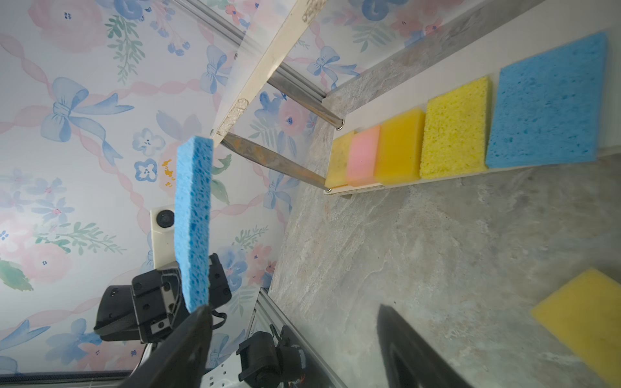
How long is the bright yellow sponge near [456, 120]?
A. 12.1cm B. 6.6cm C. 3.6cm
A

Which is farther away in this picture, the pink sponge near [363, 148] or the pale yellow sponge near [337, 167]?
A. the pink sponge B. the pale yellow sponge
B

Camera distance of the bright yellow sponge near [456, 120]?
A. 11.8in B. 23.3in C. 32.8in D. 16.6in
A

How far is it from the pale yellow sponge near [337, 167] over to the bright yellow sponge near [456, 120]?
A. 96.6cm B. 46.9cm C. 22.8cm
C

